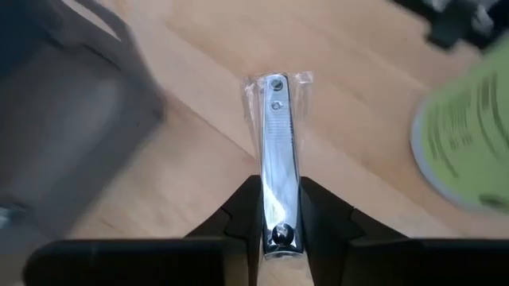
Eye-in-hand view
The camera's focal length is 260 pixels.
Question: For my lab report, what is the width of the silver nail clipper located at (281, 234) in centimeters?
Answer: Approx. 1.3 centimeters.

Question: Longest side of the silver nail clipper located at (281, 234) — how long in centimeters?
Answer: Approx. 7.2 centimeters.

